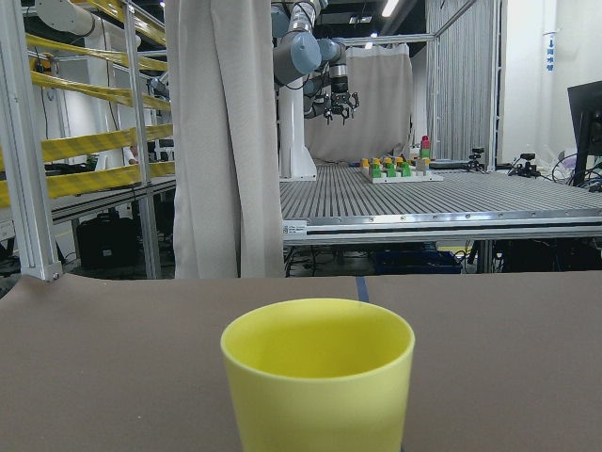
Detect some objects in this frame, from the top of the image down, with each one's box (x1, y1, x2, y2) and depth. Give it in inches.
beige curtain: [165, 0, 282, 278], 40.3 in
black camera: [466, 147, 484, 172], 88.5 in
green block: [402, 162, 412, 177], 73.5 in
green block: [370, 164, 381, 178], 74.0 in
yellow cup: [221, 299, 415, 452], 8.5 in

